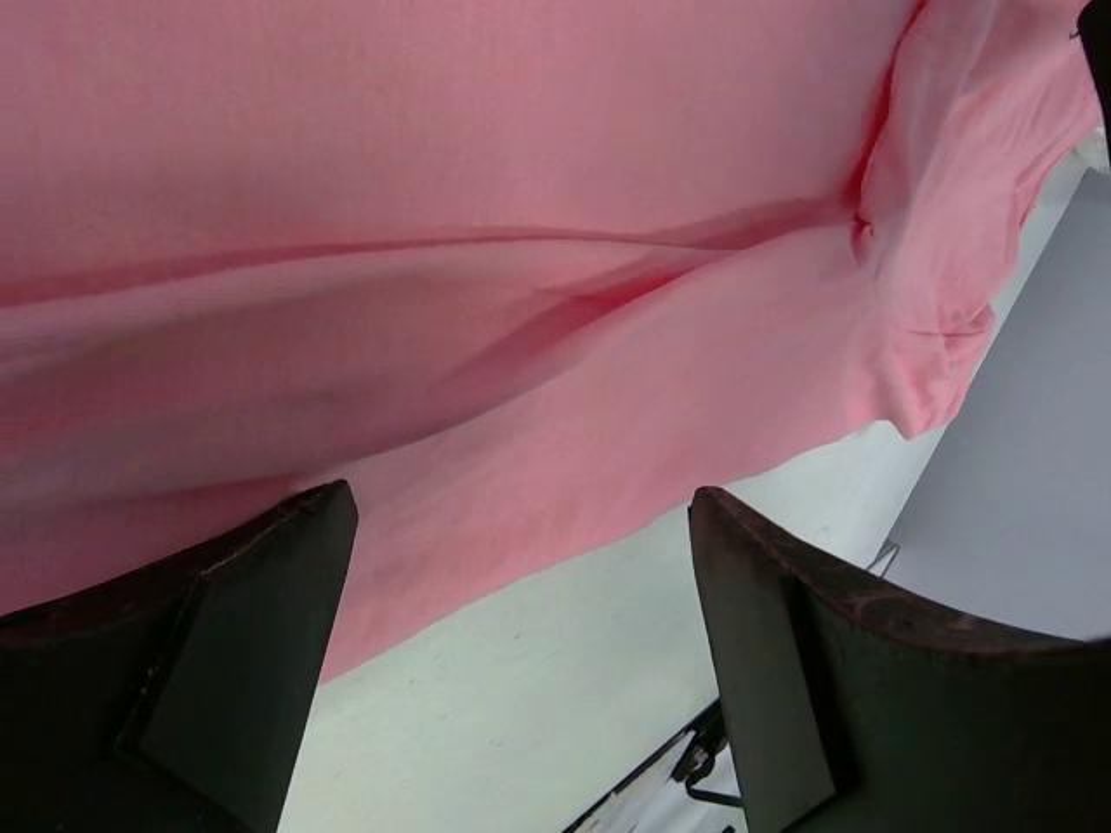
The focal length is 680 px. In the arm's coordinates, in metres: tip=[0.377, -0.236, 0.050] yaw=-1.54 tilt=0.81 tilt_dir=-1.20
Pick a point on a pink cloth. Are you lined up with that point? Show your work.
Pink cloth: pixel (533, 269)
Going straight down, the gripper lands at: (445, 446)
Error right in the image ≈ 0.028 m
Error up in the image ≈ 0.037 m
Image right, in the arm's axes = (cos(yaw), sin(yaw)) = (cos(-1.54), sin(-1.54)) = (0.031, -1.000)
Image up, in the arm's axes = (-sin(yaw), cos(yaw)) = (1.000, 0.031)
Move = error right * image right + error up * image up = 0.028 * (0.031, -1.000) + 0.037 * (1.000, 0.031) = (0.038, -0.027) m
New position = tip + move = (0.377, -0.236) + (0.038, -0.027) = (0.415, -0.263) m
Distance to move = sqrt(0.038^2 + (-0.027)^2) = 0.047 m
Lined up (within 0.02 m)? 0.047 >= 0.02, so no
